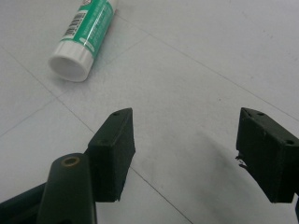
Comparing how far point [266, 41] and the glue stick @ [84, 35] are from the camera, the farther is point [266, 41].
Point [140, 48] lies at roughly 0.17 m from the camera.
Going straight from point [267, 11] to the glue stick @ [84, 35] covers 0.18 m.
The additional distance from the camera to point [267, 11], beyond point [167, 165], is 0.08 m.
The distance between the lens and point [46, 23] is 0.19 m.
